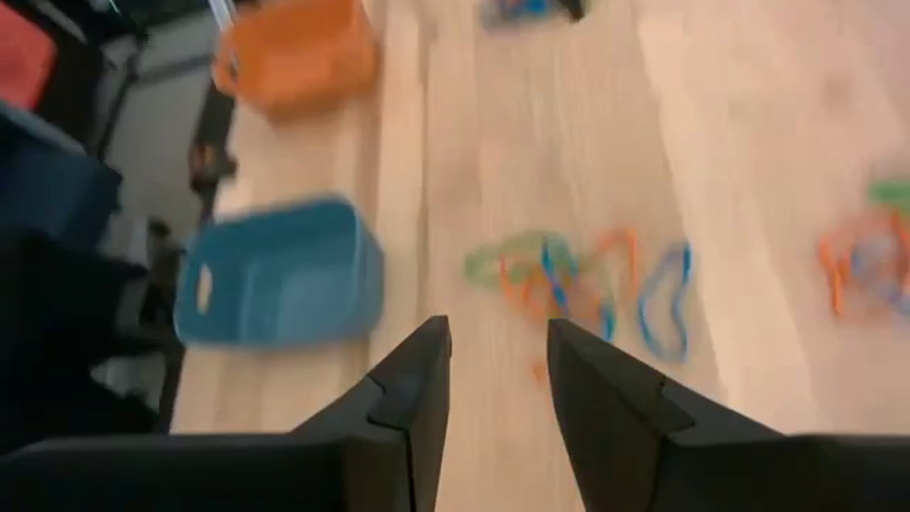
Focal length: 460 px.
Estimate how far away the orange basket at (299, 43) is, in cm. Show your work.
True span ~ 16.1 cm
Opposite edges: (213, 78), (372, 35)
Apparent span = sqrt((372 - 213)**2 + (78 - 35)**2) = 165 px
Depth = focal length * true span / apparent span = 460 * 16.1 / 165 = 44.9 cm
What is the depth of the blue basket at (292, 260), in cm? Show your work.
True span ~ 11.0 cm
Opposite edges: (272, 211), (283, 344)
Apparent span = sqrt((283 - 272)**2 + (344 - 211)**2) = 133 px
Depth = focal length * true span / apparent span = 460 * 11.0 / 133 = 38.0 cm
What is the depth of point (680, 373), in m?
0.28
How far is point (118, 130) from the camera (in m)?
2.06
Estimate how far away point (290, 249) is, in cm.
40.0
